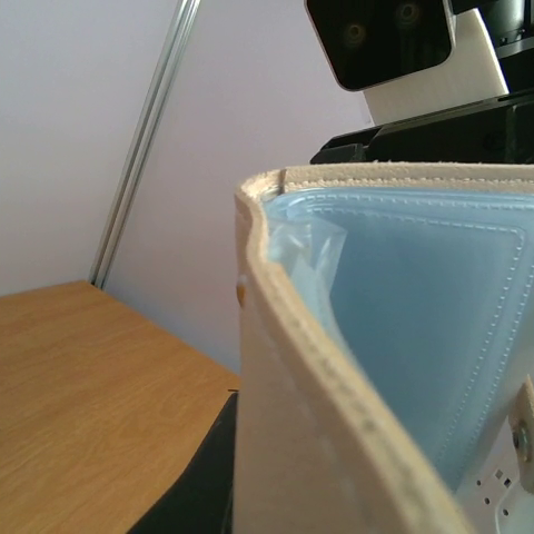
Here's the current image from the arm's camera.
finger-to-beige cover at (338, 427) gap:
5 centimeters.
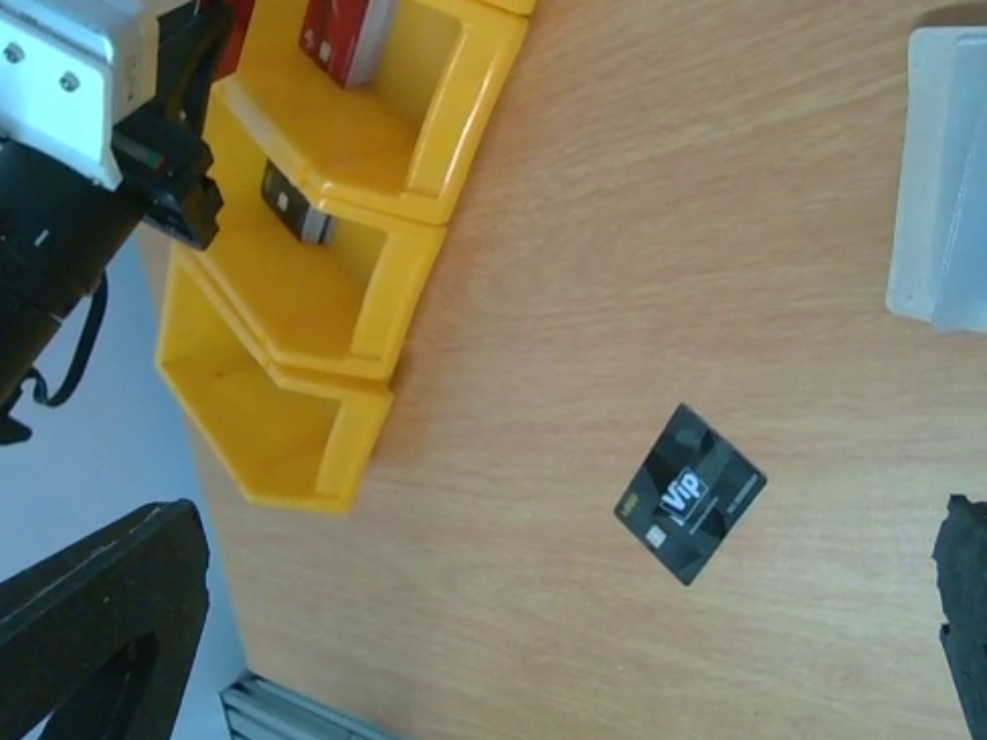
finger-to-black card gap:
30 centimeters.
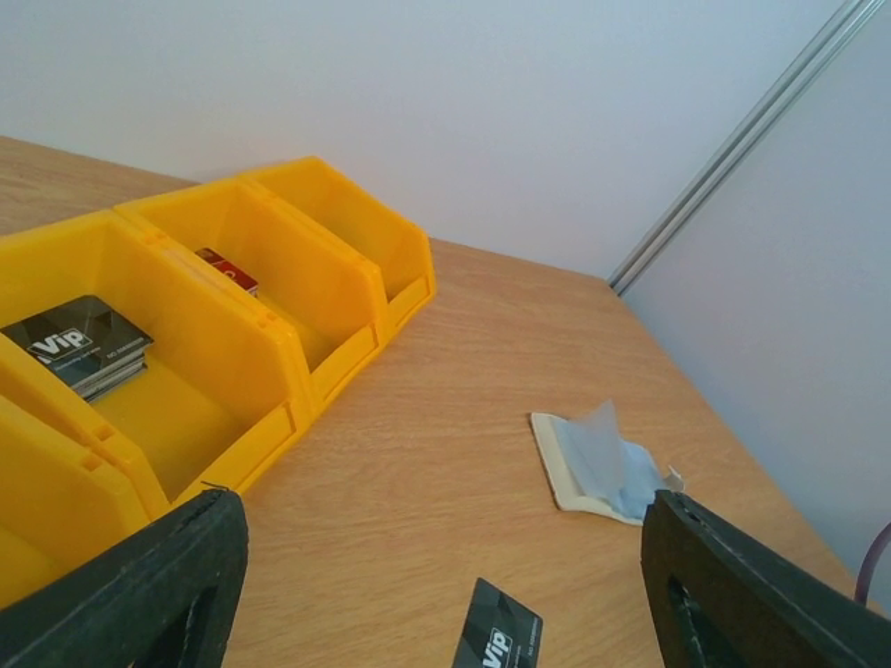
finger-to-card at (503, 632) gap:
30 centimeters.
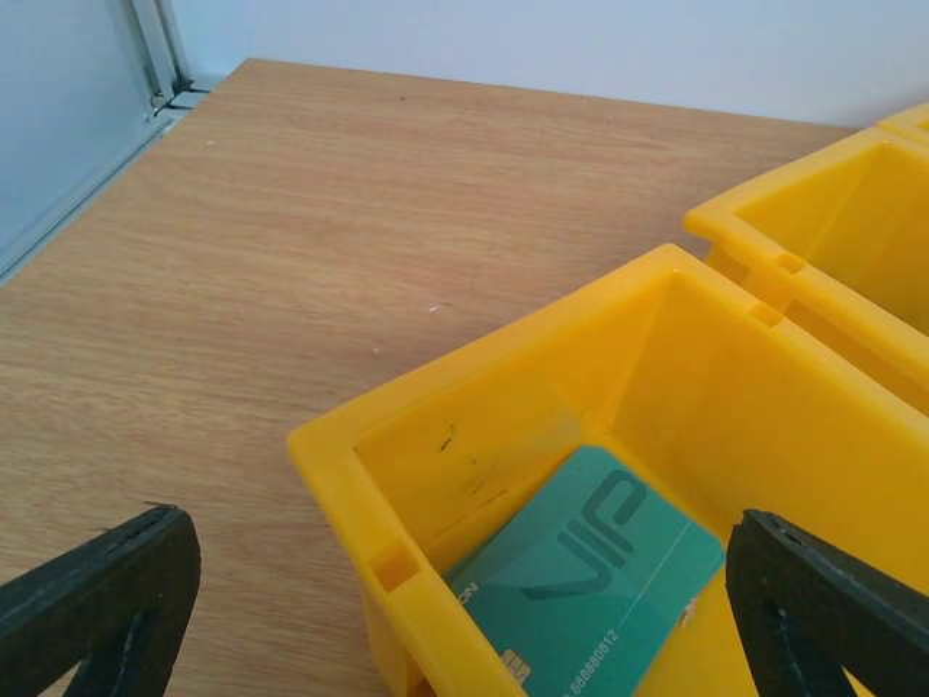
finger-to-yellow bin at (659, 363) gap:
10 centimeters.
